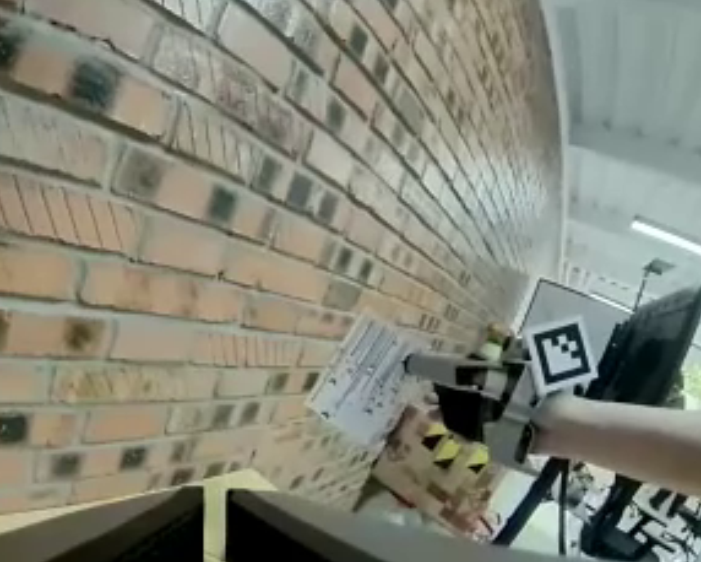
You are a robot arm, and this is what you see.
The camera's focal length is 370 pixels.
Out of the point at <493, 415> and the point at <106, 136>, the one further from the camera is the point at <493, 415>.
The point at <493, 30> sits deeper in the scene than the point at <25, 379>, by 712 millimetres.
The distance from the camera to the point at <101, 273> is 307 millimetres.
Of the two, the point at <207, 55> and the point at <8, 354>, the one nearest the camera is the point at <8, 354>.
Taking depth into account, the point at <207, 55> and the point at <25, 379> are 388 millimetres apart.
